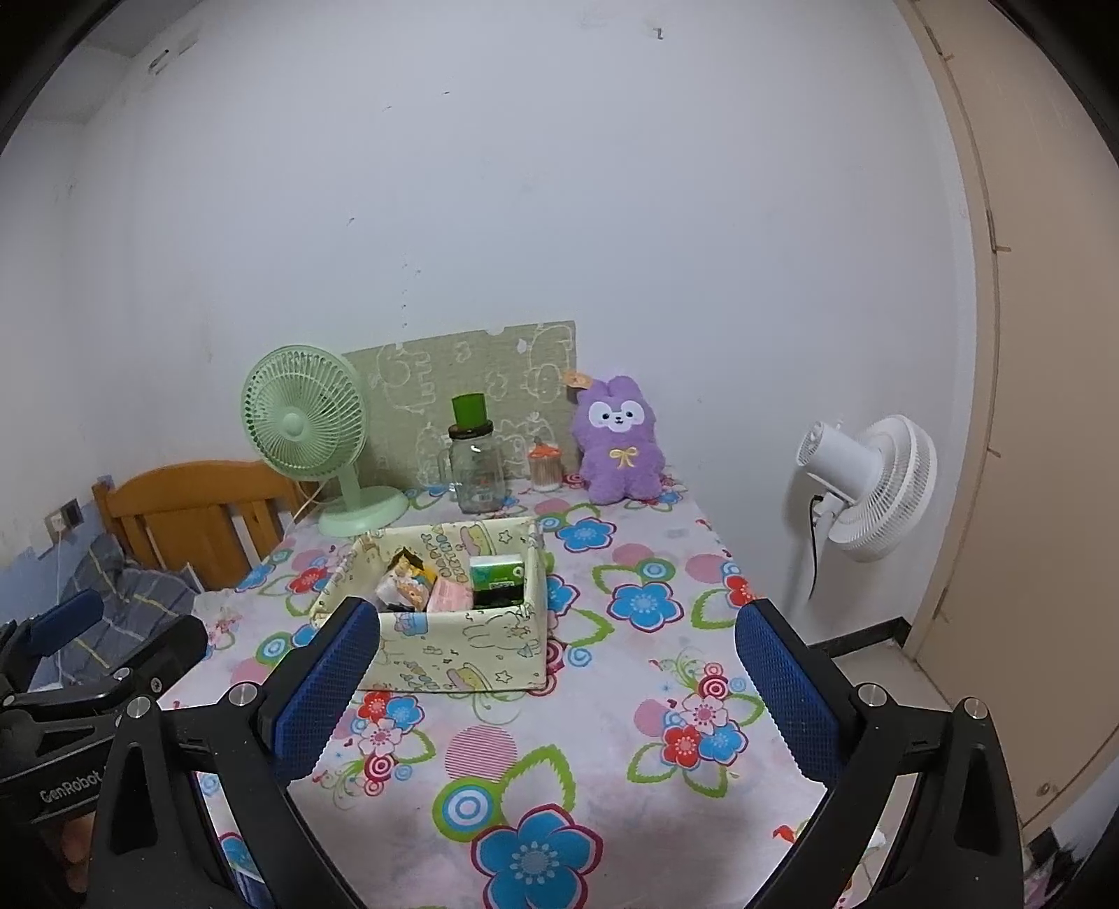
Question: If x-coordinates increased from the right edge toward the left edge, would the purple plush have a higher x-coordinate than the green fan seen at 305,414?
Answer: No.

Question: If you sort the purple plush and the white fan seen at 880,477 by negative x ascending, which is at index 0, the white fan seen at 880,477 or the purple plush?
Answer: The white fan.

